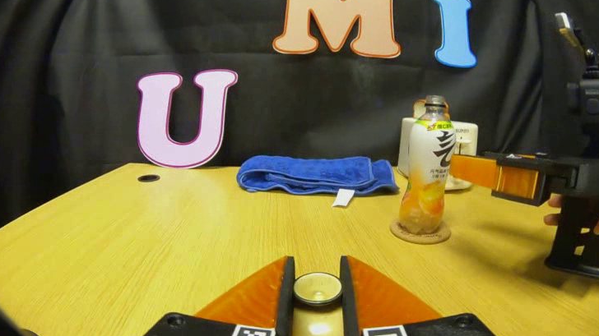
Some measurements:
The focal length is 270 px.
What is the depth value of the point at x=406, y=19? A rough figure will do.
57 cm from the camera.
Work out how far the bottle at pixel x=428, y=178 is from the camera's viewpoint. A rough figure will do.
Approximately 29 cm.
Work out how far the wooden table at pixel x=122, y=247 is from the camera's viewpoint. A rough figure will do.
The wooden table at pixel x=122, y=247 sits about 25 cm away.
camera to the point at x=192, y=214 distance pls
A rough figure will do.
It's roughly 38 cm from the lens.
whats closer to the camera the point at x=115, y=237 or the point at x=140, y=85
The point at x=115, y=237.
From the camera, how far is the point at x=291, y=218? A rough figure will do.
Depth: 39 cm.
am i right that the point at x=192, y=204 is further from camera than the point at x=464, y=14
Return a boolean.
false
